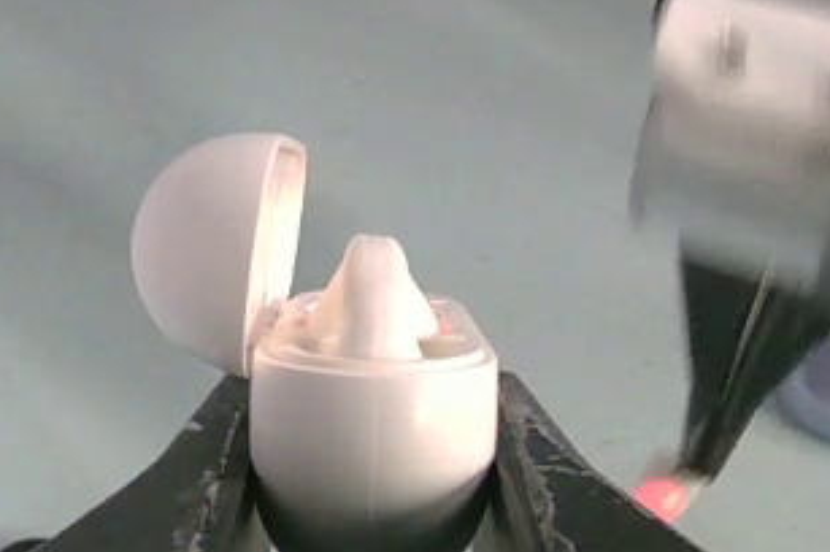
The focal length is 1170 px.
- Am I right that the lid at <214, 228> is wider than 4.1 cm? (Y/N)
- N
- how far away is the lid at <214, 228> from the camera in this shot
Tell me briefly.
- Relative to the camera, the lid at <214, 228> sits at a depth of 12 cm.
